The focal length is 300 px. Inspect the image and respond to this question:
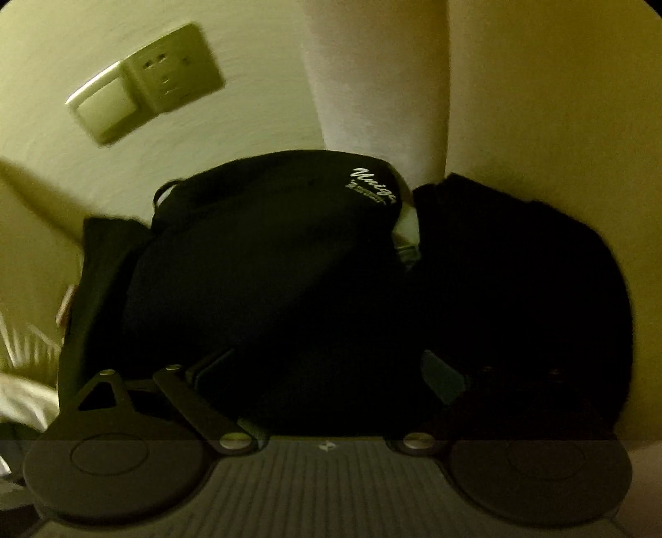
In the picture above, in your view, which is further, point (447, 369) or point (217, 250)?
point (217, 250)

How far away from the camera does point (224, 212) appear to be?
0.217 meters

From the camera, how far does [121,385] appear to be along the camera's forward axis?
71 millimetres

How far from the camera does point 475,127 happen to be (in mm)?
146

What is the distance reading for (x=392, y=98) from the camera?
0.613ft

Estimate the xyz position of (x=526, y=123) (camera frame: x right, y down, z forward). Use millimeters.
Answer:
(101, -82, 116)

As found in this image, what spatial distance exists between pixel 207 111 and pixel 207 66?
61 millimetres

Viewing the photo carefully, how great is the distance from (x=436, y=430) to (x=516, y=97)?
0.152 m

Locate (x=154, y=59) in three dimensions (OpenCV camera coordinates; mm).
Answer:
(-191, -250, 230)

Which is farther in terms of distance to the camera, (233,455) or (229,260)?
(229,260)

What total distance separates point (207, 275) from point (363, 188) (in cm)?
13.1

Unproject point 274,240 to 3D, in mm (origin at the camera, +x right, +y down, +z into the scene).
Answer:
(-34, -29, 198)

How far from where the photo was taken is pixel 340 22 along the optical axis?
139 mm

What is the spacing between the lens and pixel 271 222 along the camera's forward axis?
205 mm

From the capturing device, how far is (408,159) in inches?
8.99

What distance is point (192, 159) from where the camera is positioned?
0.361 m

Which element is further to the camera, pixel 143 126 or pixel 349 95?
pixel 143 126

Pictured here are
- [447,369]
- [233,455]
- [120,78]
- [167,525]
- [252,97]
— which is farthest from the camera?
[252,97]

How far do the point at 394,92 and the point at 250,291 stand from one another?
0.549 feet

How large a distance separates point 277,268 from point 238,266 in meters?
0.026

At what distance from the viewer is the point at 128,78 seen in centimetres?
23.2

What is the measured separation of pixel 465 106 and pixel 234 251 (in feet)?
0.563

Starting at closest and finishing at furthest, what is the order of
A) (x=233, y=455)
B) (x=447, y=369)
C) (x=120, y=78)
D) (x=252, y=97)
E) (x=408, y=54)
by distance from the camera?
1. (x=233, y=455)
2. (x=447, y=369)
3. (x=408, y=54)
4. (x=120, y=78)
5. (x=252, y=97)
